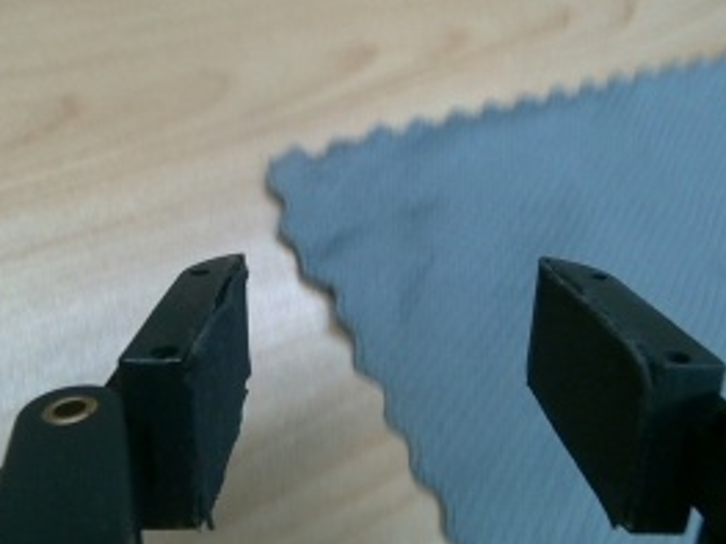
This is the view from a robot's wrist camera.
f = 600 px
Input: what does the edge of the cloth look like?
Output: it has a zigzag, scalloped edge, like it was cut with pinking shears.
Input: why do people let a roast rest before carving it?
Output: resting helps the meat hold on to its juices when it's sliced.
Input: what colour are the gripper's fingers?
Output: the gripper's fingers are black.
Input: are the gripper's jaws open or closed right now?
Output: they're open, with a wide gap between them.
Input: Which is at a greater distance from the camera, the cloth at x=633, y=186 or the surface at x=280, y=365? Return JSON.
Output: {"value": "cloth at x=633, y=186"}
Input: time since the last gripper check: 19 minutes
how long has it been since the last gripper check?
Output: 19 minutes
